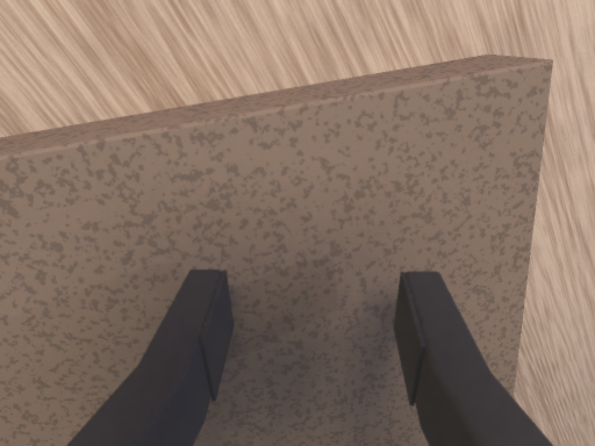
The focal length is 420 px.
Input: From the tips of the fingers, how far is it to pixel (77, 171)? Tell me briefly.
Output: I'd put it at 6.3 cm.
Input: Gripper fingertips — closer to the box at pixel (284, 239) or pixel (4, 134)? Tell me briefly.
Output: The box is nearest.
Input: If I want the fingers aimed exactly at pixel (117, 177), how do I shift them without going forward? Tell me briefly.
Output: About 4.6 cm to the left and 2.8 cm up.
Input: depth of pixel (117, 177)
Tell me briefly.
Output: About 9.8 cm from the camera.
